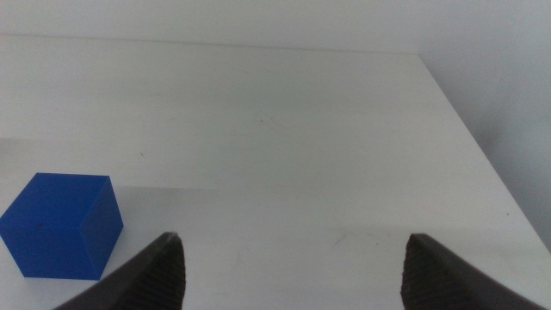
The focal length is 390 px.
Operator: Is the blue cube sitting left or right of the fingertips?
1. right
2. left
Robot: 2
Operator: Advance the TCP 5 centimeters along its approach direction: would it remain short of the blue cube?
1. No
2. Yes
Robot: 2
